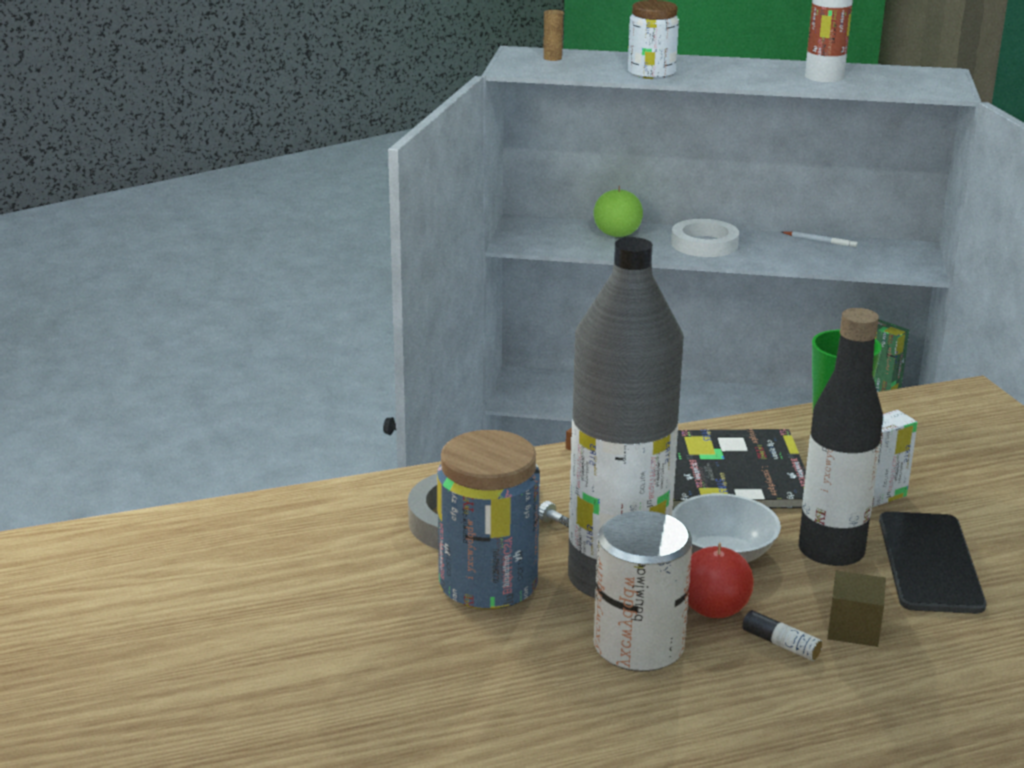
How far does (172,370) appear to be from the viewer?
345.5 cm

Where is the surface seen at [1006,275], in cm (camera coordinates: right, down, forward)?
(72.7, -15.9, 226.8)

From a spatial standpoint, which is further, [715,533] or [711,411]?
[711,411]

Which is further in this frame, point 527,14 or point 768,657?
point 527,14

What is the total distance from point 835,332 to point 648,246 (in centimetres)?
43.0

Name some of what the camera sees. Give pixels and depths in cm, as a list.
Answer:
- bowl (729, 523): 141.3 cm
- bolt (551, 514): 142.0 cm

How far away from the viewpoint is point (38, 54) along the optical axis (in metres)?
4.20

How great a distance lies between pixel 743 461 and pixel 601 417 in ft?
1.03

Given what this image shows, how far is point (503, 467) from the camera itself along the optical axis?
4.121 ft

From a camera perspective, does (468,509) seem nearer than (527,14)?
Yes

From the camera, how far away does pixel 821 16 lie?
2.34m

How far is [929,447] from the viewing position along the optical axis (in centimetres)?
156.2

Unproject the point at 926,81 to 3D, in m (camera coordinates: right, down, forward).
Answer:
(0.642, -0.468, 2.390)

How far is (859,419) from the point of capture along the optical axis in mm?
1306

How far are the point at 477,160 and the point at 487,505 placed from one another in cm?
125.5

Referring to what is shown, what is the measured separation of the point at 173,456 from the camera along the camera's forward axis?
3.11 m

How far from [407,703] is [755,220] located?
159.5 centimetres

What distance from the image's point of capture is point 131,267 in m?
3.98
